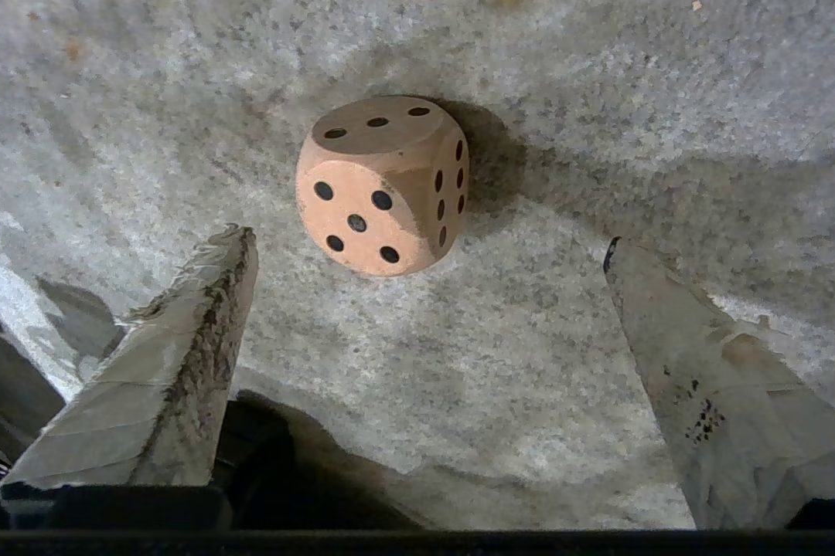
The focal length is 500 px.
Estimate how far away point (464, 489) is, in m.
0.371
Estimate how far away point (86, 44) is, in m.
0.233
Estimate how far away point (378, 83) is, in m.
0.187
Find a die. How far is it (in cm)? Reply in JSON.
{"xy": [383, 180], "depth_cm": 15.3}
